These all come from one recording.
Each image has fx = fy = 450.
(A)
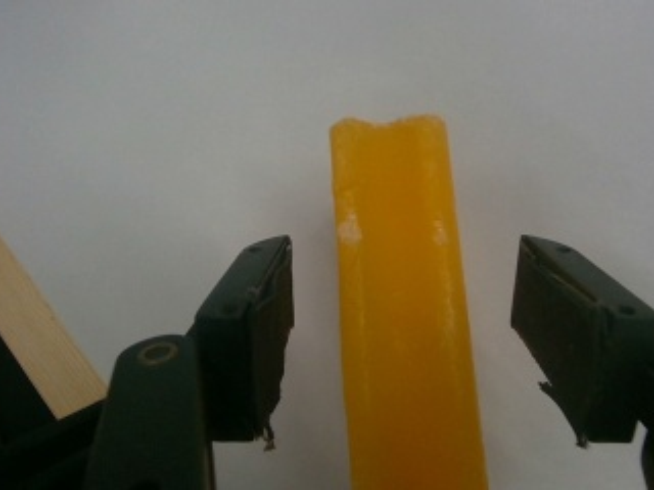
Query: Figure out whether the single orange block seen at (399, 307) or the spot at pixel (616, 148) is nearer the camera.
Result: single orange block seen at (399, 307)
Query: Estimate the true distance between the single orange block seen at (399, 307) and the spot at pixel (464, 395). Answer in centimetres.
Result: 2.4
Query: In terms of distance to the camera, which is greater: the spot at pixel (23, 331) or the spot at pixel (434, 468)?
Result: spot at pixel (23, 331)
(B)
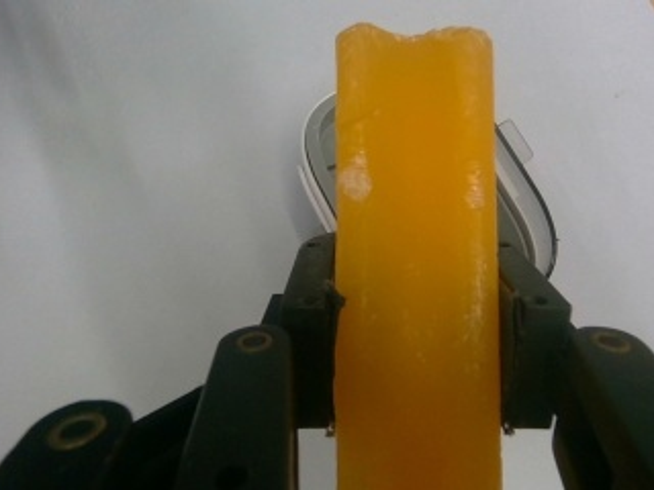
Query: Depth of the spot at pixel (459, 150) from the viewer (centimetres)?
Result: 8.2
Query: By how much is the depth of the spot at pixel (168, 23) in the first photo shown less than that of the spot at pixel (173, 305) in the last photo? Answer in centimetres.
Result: 3.6
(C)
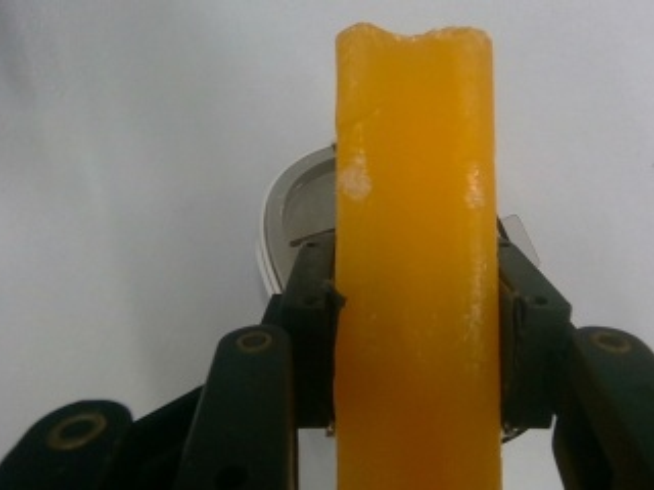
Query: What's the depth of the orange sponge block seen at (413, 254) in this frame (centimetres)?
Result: 8.2
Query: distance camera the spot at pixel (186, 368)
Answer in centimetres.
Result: 21.0
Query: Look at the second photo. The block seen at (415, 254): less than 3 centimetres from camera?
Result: no
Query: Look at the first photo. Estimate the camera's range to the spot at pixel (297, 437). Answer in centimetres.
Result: 15.9
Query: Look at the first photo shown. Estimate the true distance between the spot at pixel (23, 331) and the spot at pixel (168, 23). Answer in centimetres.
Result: 14.1
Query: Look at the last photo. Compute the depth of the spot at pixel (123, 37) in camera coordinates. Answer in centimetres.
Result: 23.9
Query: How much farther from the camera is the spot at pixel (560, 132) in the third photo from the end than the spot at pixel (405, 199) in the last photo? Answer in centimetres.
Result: 8.2
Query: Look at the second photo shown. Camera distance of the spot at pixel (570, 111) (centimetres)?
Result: 24.9
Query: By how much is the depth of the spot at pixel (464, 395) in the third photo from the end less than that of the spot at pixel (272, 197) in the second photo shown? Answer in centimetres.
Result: 15.4
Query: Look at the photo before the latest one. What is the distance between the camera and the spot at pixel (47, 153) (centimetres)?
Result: 25.7
